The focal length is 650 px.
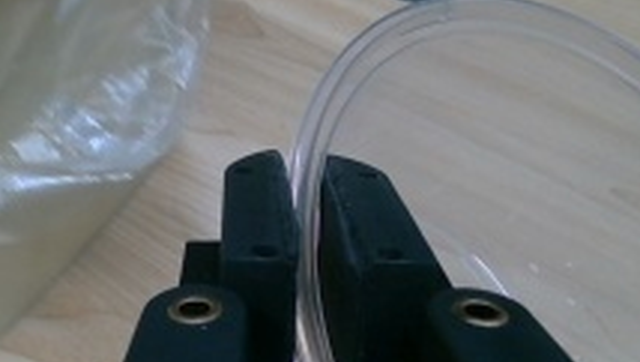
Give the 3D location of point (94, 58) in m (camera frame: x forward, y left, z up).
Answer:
(0.174, 0.062, 0.034)

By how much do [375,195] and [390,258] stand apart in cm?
1.7

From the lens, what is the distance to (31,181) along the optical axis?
0.152m

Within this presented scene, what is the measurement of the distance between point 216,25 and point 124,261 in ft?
0.449

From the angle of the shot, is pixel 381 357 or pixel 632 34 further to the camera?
pixel 632 34

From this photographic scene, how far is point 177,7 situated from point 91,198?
0.255ft

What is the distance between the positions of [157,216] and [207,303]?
7.42 inches

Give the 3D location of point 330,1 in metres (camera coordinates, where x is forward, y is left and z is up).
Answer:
(0.342, -0.004, 0.093)

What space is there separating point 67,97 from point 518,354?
0.143 meters

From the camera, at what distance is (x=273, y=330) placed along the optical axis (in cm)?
8.0

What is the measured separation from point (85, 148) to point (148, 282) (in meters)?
0.083

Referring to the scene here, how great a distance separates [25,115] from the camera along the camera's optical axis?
15.9cm

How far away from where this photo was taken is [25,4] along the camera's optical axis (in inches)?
5.59

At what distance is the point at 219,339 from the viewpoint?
6.6cm

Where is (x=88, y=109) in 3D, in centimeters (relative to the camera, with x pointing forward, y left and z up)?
(17.7, 6.5, 2.0)

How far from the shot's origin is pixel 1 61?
0.468 ft

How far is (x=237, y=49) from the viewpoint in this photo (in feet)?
1.026

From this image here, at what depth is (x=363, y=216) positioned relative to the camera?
0.090 metres

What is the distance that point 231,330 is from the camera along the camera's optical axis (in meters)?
0.068
